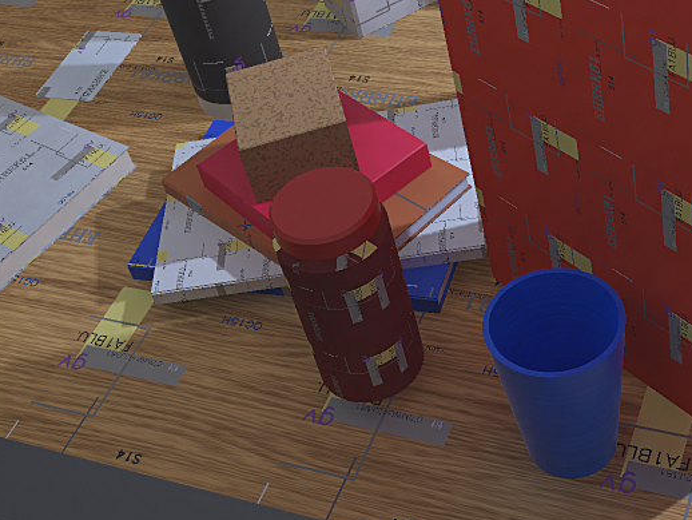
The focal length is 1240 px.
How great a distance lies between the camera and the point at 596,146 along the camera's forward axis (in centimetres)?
56.7

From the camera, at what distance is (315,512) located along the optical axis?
659mm

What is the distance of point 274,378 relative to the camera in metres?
0.728

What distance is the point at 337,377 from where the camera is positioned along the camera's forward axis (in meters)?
0.685

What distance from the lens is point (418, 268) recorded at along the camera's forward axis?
2.451 ft

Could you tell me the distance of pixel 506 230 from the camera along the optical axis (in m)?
0.692

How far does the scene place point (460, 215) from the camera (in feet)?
2.479

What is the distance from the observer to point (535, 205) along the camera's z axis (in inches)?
25.52

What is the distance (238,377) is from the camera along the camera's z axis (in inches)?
28.95
